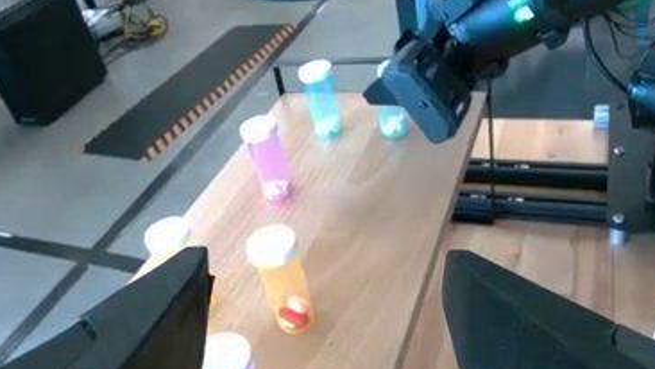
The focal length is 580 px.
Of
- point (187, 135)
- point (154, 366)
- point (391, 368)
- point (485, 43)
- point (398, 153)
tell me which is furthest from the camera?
point (187, 135)

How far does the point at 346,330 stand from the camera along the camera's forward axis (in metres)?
0.324

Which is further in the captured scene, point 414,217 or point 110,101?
point 110,101

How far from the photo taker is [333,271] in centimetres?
36.4

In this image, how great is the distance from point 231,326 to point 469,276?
26.7 centimetres

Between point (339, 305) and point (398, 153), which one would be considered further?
point (398, 153)

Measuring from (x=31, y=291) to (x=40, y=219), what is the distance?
0.472m

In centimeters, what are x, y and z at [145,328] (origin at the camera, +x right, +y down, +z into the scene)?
(-2.3, 1.8, 7.0)

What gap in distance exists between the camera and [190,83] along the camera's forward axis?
10.501 feet

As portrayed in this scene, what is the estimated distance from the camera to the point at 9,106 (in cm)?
319.7

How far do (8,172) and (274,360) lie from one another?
2928mm

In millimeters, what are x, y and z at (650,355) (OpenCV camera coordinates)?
(38, 20, 71)

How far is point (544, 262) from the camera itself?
20.99 inches

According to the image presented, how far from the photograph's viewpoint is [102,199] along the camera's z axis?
240.9cm

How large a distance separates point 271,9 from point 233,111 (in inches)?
52.44

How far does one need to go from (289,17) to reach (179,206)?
1873 mm

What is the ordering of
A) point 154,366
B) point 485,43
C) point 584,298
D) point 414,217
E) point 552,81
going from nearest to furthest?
point 154,366, point 485,43, point 414,217, point 584,298, point 552,81

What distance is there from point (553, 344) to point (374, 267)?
0.287 metres

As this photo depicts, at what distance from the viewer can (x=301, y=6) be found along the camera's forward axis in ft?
12.436

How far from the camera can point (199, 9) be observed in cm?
420.3

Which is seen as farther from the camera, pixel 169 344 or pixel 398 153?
pixel 398 153

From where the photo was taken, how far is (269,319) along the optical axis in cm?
34.2

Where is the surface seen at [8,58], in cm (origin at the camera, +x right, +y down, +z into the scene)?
(-169.1, -66.7, 292.4)
